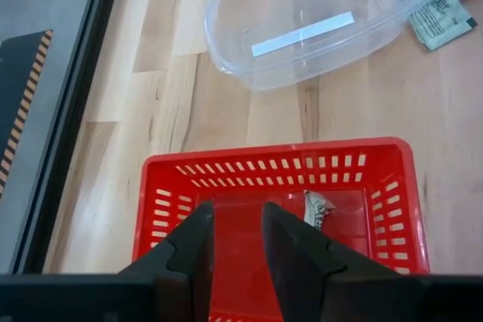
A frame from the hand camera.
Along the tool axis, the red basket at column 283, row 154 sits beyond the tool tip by 0.06 m.
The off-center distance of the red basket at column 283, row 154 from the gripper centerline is 0.03 m to the right.
